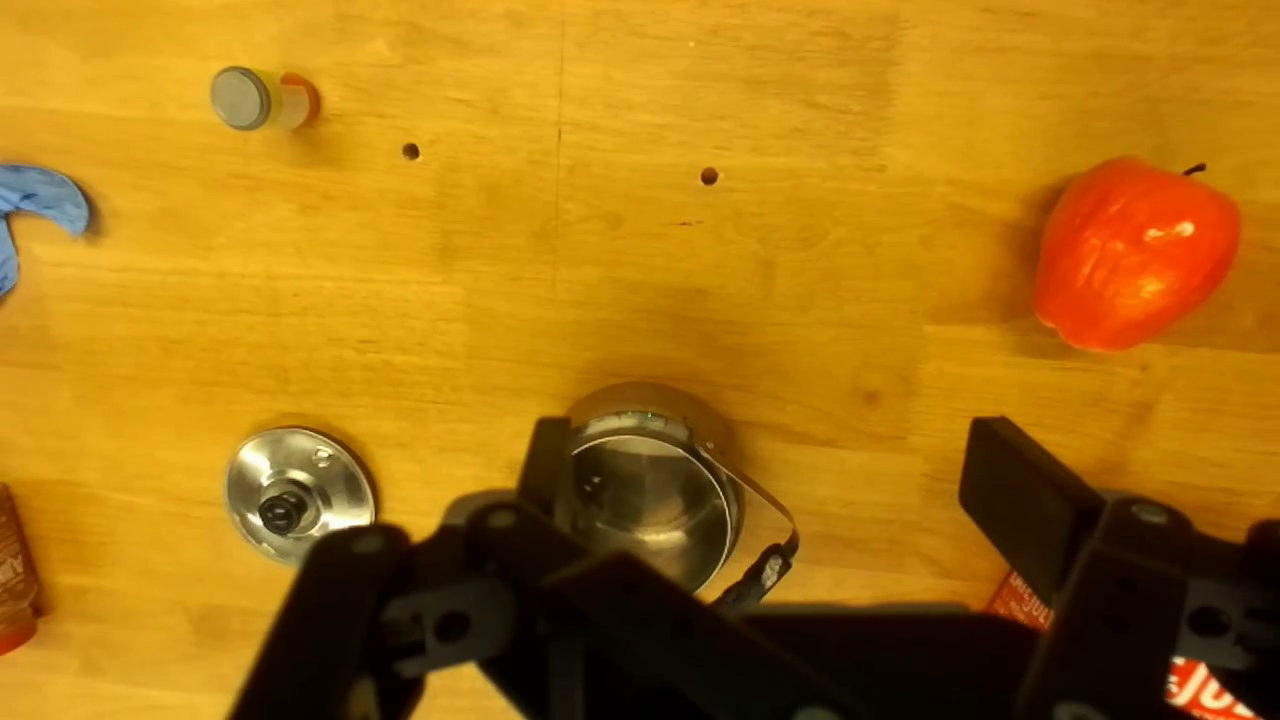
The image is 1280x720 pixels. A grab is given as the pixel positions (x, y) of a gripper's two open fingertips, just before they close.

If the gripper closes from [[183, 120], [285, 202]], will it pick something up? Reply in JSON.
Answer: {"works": false, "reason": "misses"}

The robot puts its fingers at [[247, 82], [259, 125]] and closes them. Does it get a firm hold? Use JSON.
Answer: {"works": false, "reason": "too_narrow"}

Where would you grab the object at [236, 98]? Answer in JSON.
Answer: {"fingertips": [[272, 48], [278, 151]]}

